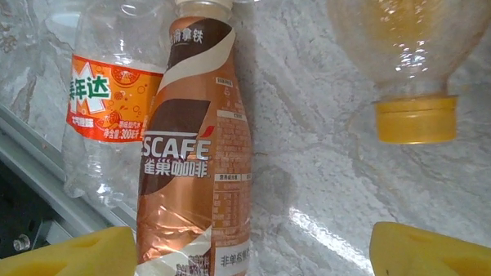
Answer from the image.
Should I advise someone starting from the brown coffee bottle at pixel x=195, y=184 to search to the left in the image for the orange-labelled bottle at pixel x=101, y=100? yes
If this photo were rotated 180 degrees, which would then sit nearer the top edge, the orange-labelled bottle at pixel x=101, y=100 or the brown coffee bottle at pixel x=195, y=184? the brown coffee bottle
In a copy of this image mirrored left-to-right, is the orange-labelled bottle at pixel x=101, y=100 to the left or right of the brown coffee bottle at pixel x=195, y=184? right
